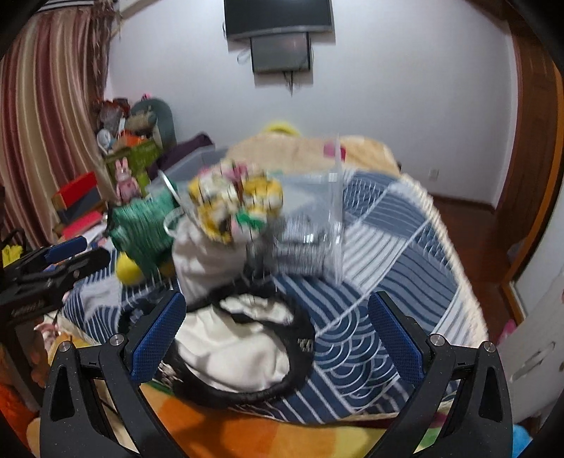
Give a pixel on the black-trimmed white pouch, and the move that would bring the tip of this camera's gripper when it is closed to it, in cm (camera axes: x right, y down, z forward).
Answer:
(239,348), offset (-2.7, 4.5, 1.0)

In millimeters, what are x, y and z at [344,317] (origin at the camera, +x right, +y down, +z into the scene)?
(57, 70, 166)

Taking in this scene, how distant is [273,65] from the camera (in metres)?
1.120

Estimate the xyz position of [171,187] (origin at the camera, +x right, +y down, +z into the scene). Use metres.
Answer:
(-0.121, -0.055, 0.230)

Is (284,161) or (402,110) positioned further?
(402,110)

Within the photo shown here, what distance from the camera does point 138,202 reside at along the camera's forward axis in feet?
0.611

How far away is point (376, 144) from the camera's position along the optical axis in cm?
76.7

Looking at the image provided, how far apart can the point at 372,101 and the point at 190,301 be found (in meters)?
1.595

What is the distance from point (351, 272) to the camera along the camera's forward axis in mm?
200

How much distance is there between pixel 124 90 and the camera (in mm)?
1338

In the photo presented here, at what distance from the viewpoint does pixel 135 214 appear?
17.5 centimetres

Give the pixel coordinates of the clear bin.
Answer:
(317, 211)

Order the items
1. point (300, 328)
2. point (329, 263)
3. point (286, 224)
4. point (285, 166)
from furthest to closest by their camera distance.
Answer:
point (285, 166), point (286, 224), point (329, 263), point (300, 328)

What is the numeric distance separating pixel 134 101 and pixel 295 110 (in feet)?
4.875

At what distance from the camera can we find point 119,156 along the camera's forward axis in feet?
4.121

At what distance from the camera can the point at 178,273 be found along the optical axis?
0.607 feet

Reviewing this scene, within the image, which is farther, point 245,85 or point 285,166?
point 245,85

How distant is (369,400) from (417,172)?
5.875 ft

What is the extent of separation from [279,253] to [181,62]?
6.089 ft
